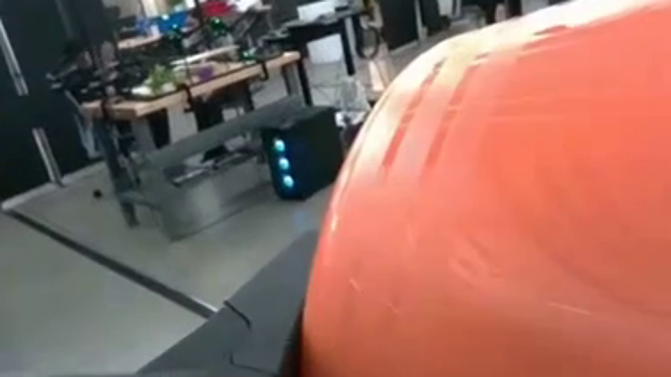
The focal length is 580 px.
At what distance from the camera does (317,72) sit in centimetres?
424.8

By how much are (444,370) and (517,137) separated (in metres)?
0.027

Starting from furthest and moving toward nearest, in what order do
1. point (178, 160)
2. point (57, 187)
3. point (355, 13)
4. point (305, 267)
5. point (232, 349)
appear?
point (57, 187) → point (355, 13) → point (178, 160) → point (305, 267) → point (232, 349)

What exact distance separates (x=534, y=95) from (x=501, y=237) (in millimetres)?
18

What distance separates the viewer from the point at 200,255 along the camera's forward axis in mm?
3070

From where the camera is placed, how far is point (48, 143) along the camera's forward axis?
14.484 feet

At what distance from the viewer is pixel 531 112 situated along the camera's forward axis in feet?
0.220

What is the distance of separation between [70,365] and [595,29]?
263.3cm

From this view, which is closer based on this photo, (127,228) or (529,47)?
(529,47)

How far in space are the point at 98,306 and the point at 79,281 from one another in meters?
0.370

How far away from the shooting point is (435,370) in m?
0.062

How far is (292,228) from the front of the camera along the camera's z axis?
3.162 m

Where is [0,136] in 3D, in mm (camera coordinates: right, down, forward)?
(-2452, -386, 4195)

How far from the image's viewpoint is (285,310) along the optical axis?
0.241 feet

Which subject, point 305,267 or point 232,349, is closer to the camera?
point 232,349

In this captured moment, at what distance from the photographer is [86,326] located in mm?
2603

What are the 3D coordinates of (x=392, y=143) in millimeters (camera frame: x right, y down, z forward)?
(8, -6, 77)

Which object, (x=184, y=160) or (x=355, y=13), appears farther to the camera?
(x=355, y=13)

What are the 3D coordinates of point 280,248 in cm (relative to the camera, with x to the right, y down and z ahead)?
(-28.3, 30.4, 298.1)

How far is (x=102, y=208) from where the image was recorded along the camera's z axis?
4077mm

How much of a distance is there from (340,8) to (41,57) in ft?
7.454

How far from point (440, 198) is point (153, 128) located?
340.1cm

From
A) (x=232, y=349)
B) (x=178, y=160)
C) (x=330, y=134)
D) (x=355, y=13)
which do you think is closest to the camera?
(x=232, y=349)
